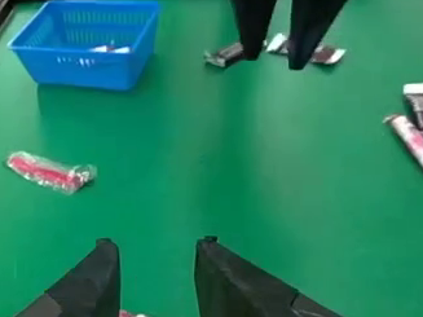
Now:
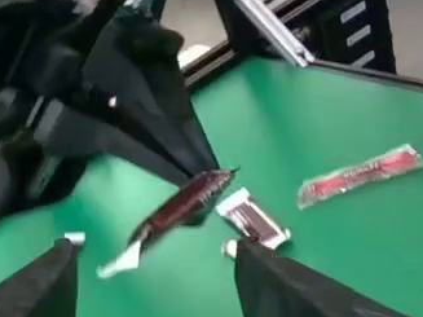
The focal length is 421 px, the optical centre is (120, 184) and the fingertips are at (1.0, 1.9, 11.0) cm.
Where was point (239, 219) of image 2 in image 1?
[420, 104]
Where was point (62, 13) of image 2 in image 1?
out of view
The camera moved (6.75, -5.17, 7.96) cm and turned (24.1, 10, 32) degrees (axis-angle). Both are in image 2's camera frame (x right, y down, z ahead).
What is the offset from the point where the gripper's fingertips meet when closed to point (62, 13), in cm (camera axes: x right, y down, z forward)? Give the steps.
In image 1: out of view, so can't triangulate
Estimated depth ≈ 18.0 cm
Right of the camera = (x − centre x) × depth ÷ focal length = (62 − 120) × 18.0 ÷ 421 = -2.5 cm
Down from the camera = (y − centre y) × depth ÷ focal length = (13 − 184) × 18.0 ÷ 421 = -7.3 cm
Offset = (right, down, depth) − fingertips = (-2.5, -7.3, 18.0) − (1.0, 1.9, 11.0) = (-3.5, -9.2, 7.0) cm
Between the fingers? no
